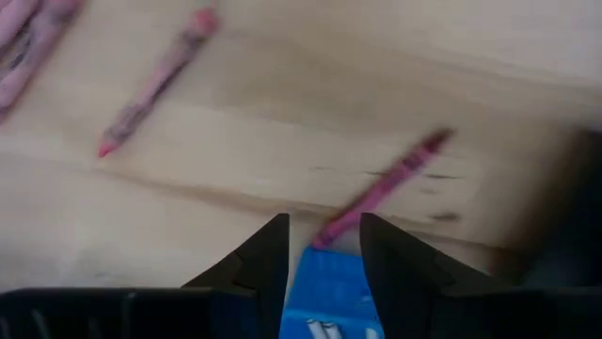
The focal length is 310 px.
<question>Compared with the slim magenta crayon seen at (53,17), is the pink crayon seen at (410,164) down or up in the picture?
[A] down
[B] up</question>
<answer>A</answer>
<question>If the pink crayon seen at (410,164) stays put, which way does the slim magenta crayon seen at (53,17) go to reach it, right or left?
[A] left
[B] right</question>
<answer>B</answer>
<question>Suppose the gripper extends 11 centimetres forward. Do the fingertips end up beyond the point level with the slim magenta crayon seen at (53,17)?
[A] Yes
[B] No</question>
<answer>A</answer>
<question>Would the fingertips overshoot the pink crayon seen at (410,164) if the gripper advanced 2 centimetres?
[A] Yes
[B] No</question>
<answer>B</answer>
